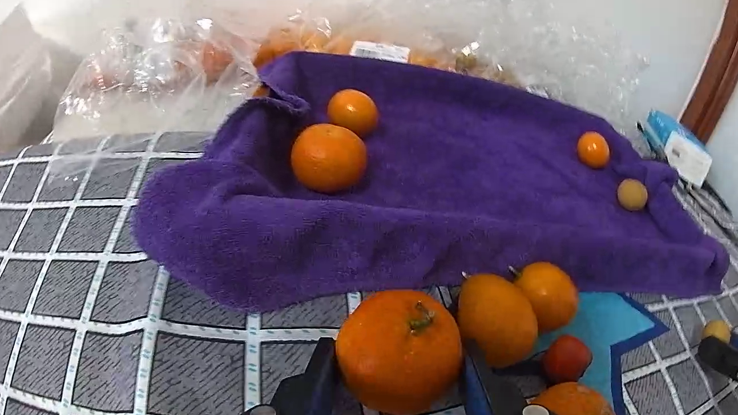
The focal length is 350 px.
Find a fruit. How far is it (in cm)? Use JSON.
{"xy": [398, 345], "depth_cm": 10.0}
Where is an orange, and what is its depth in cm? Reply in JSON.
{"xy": [329, 156], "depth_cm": 16.3}
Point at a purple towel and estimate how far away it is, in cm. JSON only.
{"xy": [475, 180], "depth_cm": 21.7}
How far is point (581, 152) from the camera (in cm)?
27.9
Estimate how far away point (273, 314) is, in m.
0.132
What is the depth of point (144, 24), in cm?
18.9
